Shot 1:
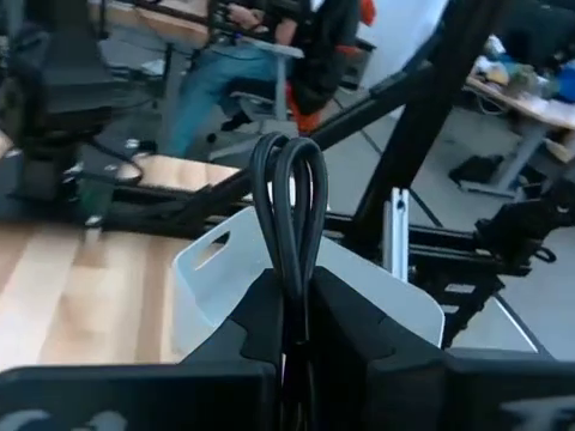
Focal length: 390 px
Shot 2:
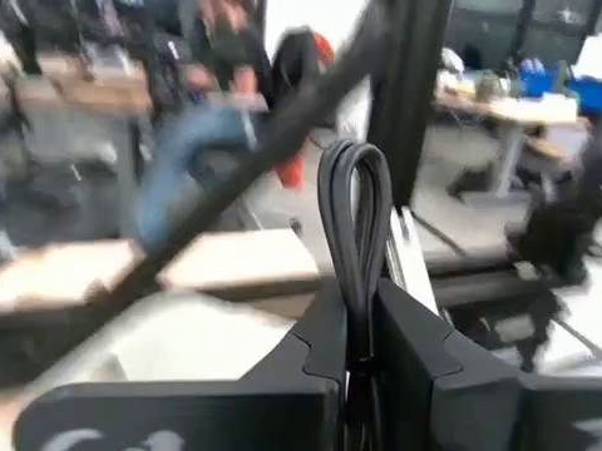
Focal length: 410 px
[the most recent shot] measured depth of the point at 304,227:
2.27 m
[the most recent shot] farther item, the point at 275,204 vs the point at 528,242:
The point at 275,204
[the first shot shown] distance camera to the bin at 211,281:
0.35 m
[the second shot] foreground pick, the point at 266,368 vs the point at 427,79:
The point at 266,368
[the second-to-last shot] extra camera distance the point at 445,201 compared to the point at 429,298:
2.56 m
